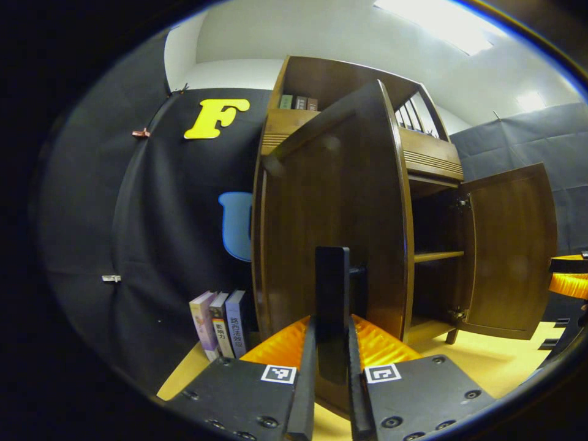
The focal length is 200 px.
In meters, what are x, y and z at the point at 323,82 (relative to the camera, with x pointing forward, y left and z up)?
(0.661, -0.096, 0.693)

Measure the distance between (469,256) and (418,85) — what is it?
0.846m

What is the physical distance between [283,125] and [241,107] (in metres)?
0.707

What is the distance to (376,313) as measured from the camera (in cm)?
12.8

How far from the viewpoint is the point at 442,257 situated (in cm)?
42.7

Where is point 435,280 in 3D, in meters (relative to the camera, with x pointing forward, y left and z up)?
(0.541, -0.499, -0.250)

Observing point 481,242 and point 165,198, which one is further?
point 165,198

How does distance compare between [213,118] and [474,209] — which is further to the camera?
[213,118]

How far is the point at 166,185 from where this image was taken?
2.415ft

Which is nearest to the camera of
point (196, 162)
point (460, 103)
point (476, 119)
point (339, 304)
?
point (339, 304)

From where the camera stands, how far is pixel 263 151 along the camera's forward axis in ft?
1.260

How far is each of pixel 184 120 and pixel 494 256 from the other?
4.627ft

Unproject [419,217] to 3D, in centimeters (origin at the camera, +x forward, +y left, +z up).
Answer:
(65.3, -48.6, 1.7)

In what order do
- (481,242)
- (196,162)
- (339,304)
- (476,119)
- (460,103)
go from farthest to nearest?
(476,119)
(460,103)
(196,162)
(481,242)
(339,304)

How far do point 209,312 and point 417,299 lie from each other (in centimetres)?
76.6

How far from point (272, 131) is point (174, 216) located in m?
0.610

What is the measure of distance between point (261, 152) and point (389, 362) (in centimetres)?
41.5

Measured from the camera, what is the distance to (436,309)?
0.507 meters

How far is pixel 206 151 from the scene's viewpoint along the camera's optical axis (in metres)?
0.802

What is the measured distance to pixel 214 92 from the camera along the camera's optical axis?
85.7 centimetres

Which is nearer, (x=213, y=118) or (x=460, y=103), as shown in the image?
(x=213, y=118)

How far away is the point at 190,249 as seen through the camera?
736 mm

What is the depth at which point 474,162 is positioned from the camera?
34.73 inches
